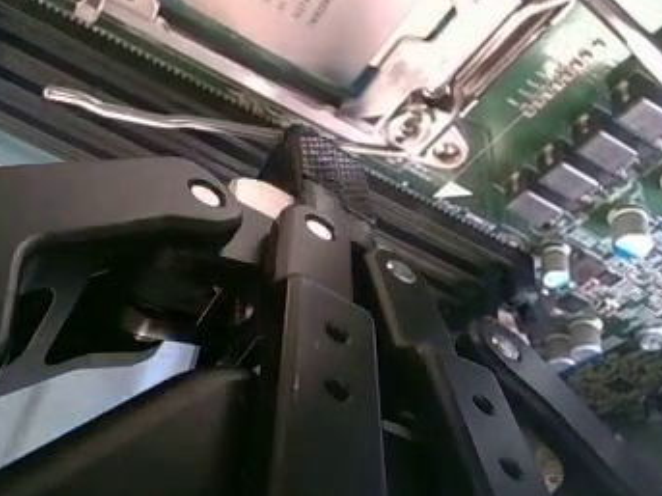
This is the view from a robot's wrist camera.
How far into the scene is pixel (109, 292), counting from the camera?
104 mm, roughly.
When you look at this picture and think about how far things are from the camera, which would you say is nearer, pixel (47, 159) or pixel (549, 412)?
Pixel (549, 412) is the nearer one.
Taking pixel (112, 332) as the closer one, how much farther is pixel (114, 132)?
Approximately 65 mm.
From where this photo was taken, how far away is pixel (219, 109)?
That's 166 mm.
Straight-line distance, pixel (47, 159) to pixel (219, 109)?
My estimate is 48 mm.
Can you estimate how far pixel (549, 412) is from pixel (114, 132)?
It's about 111 mm.
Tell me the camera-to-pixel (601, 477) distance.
103 mm.
